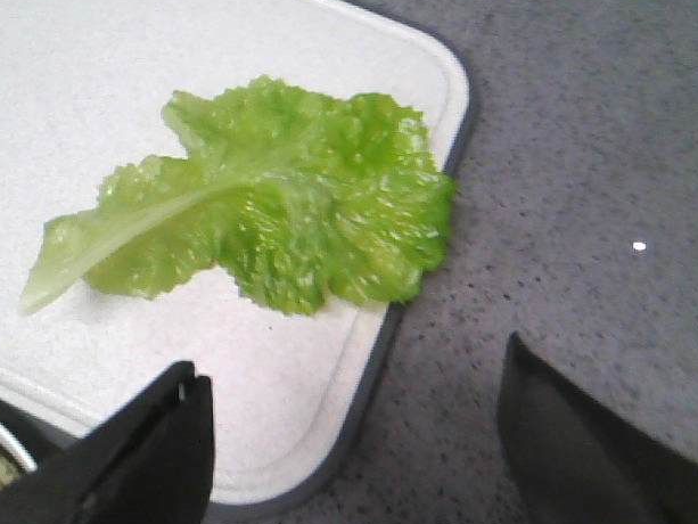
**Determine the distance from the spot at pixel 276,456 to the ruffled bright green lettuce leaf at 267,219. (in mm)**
88 millimetres

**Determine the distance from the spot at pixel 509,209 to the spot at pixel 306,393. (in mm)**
129 millimetres

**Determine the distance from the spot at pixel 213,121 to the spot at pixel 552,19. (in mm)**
207 millimetres

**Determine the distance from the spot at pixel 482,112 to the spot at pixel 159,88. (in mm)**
159 millimetres

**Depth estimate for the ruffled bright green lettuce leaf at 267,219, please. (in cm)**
22.1 centimetres

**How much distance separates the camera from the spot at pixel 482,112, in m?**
0.287 metres

